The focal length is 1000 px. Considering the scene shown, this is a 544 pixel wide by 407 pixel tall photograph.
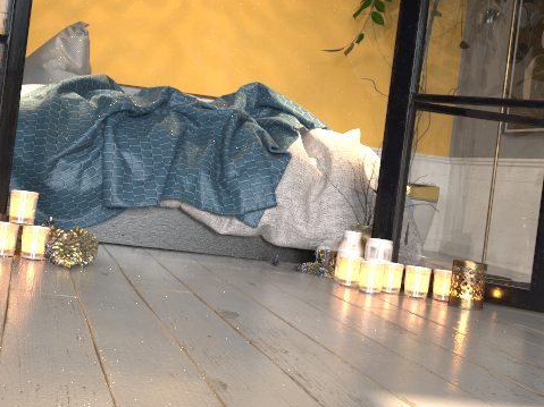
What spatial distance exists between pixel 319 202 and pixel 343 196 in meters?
0.09

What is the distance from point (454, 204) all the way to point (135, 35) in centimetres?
307

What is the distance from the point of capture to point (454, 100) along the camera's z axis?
340 centimetres

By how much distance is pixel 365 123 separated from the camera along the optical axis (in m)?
6.28

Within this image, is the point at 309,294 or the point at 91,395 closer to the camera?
the point at 91,395

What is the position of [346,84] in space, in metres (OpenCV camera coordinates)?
(0.46, -0.74, 6.24)

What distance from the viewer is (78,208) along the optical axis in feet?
12.1

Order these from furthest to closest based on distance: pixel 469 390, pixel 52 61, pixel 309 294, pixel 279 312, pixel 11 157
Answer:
pixel 52 61
pixel 11 157
pixel 309 294
pixel 279 312
pixel 469 390

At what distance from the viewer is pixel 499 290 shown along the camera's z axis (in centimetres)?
329

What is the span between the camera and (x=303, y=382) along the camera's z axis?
1.64 m

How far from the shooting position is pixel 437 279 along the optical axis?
3245mm

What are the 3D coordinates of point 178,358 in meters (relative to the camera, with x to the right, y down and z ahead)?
(-0.16, 0.26, 1.68)

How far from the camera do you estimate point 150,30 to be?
5932 mm

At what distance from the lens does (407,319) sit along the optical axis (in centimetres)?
269

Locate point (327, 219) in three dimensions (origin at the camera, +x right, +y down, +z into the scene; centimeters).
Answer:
(21, 6, 381)

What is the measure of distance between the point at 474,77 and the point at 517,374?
5.13 feet

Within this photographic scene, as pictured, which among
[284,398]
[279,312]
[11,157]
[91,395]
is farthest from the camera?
[11,157]

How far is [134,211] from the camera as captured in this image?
382cm

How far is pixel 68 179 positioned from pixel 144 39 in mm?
2474

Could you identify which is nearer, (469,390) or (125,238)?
(469,390)

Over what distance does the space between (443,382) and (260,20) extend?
4.52m

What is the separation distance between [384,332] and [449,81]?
1.32 meters
